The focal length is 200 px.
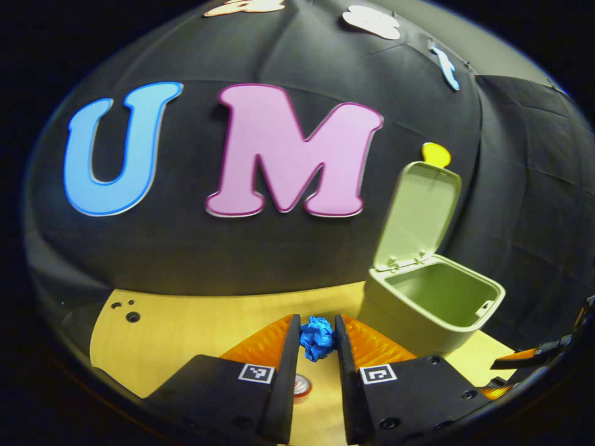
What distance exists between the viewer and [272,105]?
0.326 m

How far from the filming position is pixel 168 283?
1.433 feet

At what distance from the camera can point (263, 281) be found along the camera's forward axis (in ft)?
1.705

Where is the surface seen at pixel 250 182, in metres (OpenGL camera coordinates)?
(-0.096, 0.092, -0.383)

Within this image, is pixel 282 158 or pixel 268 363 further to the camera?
pixel 282 158

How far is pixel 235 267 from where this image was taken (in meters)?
0.471

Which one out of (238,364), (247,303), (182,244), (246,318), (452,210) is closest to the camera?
(238,364)

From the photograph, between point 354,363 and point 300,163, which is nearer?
point 354,363

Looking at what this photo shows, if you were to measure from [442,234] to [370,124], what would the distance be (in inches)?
12.98

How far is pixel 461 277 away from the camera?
0.284 metres

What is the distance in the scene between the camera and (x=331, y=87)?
339 millimetres

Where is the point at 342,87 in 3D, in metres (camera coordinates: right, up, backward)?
(0.093, 0.352, -0.344)

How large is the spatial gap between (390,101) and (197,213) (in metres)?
0.549

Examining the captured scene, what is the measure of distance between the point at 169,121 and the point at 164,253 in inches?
12.94

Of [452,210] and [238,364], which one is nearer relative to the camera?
[238,364]

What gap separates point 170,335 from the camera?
34.5 cm

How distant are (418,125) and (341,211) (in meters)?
0.378

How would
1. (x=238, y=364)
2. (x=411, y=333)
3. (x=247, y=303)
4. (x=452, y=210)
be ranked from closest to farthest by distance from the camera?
(x=238, y=364) < (x=411, y=333) < (x=452, y=210) < (x=247, y=303)

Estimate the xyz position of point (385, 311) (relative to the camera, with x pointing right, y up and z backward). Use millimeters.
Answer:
(132, -154, -252)

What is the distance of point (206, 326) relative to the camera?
411mm

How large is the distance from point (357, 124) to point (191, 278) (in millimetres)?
587

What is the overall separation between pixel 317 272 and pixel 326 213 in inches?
8.37

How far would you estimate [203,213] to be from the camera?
1.261ft
